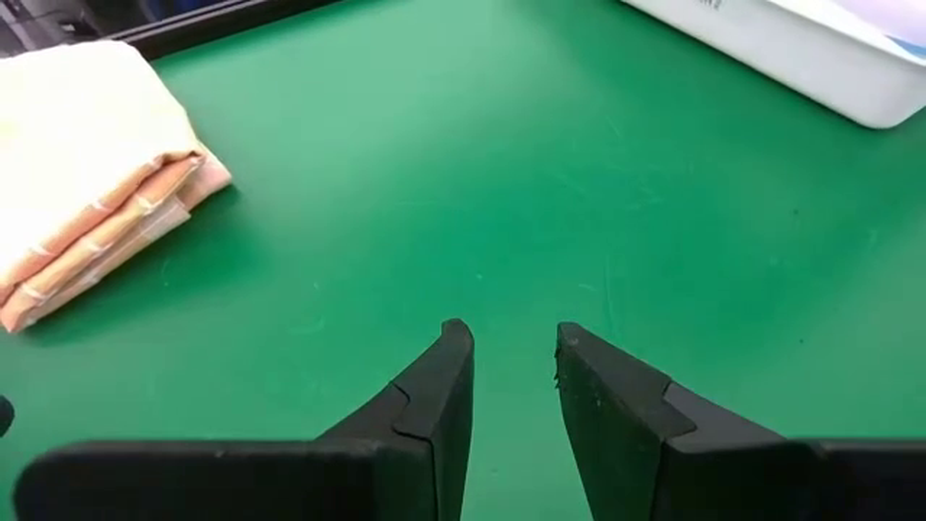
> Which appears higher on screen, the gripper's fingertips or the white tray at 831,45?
The white tray at 831,45 is higher in the shot.
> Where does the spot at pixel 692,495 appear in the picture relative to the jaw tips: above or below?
The spot at pixel 692,495 appears below the jaw tips in the picture.
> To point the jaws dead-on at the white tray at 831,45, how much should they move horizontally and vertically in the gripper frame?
To line the gripper up with the white tray at 831,45 in its own frame, it should move 19.5 centimeters to the right and 8.3 centimeters up.
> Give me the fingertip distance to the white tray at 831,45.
Measured from the fingertips, the white tray at 831,45 is 28.7 centimeters away.
